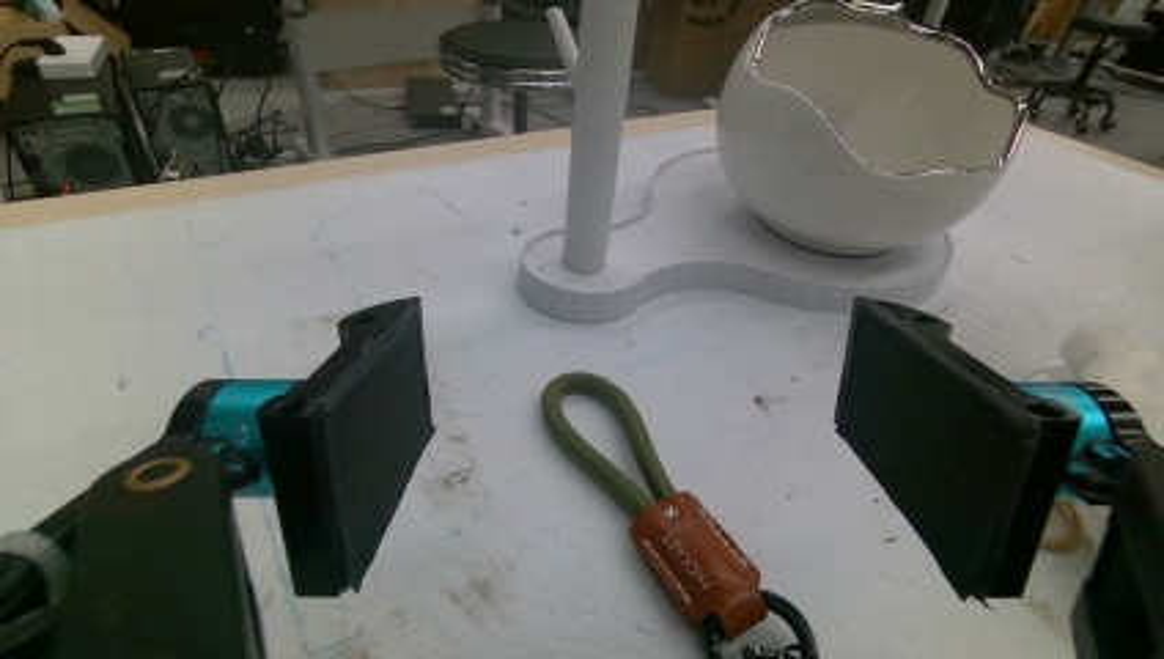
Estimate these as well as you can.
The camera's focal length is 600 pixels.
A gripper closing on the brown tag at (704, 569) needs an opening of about 2.3 cm.
